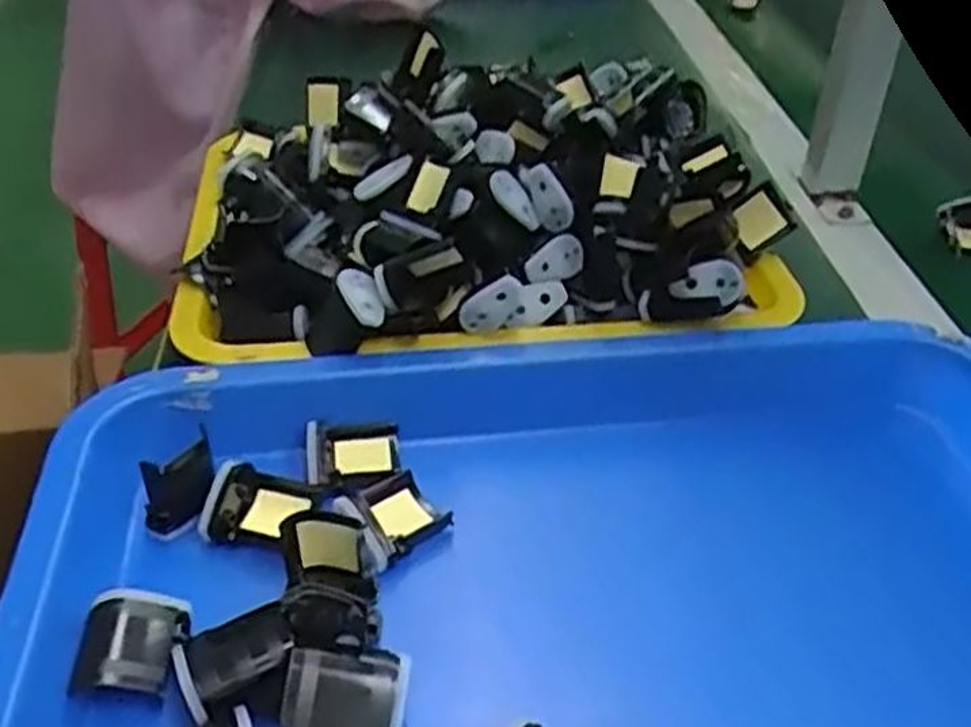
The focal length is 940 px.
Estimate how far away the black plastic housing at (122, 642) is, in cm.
34.2
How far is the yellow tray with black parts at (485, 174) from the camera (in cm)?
53.4
